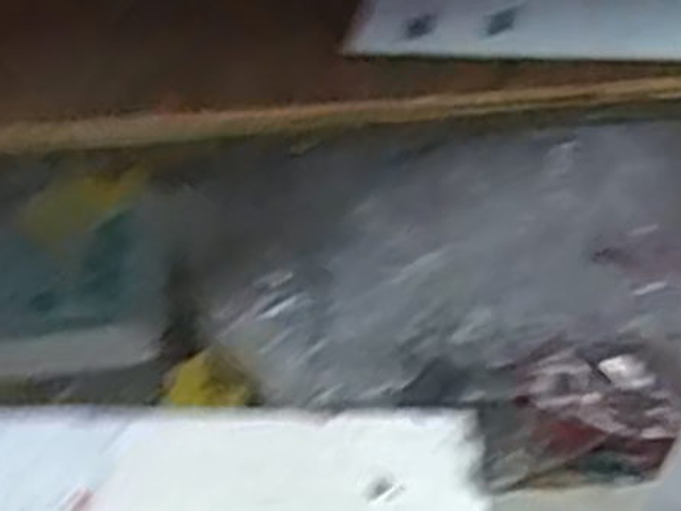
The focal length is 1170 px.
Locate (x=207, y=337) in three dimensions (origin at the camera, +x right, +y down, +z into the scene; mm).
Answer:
(-194, 122, 1809)

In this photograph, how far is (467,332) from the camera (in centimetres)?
167.4

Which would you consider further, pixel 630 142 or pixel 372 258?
pixel 372 258

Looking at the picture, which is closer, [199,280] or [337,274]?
[337,274]

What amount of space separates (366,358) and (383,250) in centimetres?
15.9

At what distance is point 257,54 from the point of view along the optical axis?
1297 millimetres

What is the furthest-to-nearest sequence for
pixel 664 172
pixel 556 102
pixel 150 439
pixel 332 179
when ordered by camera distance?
pixel 332 179 → pixel 664 172 → pixel 556 102 → pixel 150 439

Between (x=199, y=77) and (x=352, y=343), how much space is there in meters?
0.540

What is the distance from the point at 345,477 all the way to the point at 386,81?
624 millimetres

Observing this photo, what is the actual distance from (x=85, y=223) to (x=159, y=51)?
0.764 meters

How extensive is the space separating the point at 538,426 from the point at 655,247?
0.300 meters

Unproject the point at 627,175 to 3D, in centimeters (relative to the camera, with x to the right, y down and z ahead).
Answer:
(38.1, -10.7, 152.2)

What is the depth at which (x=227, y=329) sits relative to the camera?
1.766 meters

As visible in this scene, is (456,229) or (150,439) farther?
(456,229)

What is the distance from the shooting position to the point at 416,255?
1.696 m

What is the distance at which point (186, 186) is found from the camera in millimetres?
2050

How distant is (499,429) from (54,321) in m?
0.771

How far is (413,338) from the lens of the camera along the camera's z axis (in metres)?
1.699

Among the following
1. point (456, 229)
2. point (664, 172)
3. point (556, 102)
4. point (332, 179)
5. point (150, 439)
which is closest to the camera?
point (150, 439)

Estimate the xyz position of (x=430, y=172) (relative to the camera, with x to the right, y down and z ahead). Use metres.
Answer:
(0.128, -0.119, 1.670)

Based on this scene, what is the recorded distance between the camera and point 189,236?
2050 mm

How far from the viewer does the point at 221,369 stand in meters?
1.776

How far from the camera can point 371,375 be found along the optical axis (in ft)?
5.629
